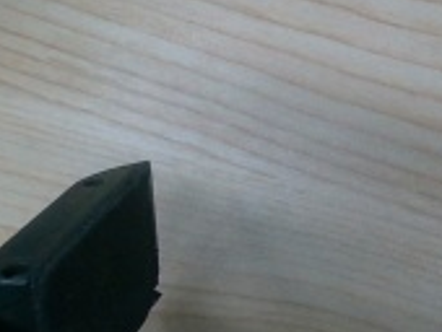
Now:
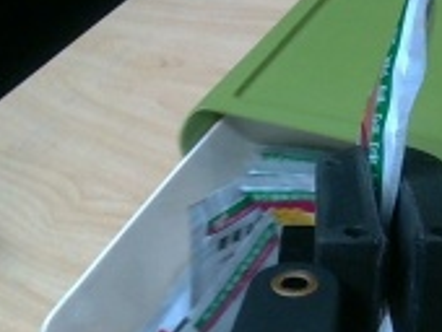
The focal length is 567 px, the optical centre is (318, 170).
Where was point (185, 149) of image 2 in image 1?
out of view
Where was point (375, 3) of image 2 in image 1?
out of view
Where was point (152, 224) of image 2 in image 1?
out of view
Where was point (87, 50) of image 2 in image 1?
out of view
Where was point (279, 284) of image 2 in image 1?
on the gripper
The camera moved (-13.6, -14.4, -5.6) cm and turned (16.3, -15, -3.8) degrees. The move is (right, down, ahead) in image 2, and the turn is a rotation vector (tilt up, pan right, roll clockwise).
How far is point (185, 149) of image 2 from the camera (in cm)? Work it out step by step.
In image 1: out of view, so can't triangulate
Estimated depth ~ 24.8 cm
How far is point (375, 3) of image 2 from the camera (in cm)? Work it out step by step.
In image 1: out of view, so can't triangulate
Estimated depth ~ 28.2 cm
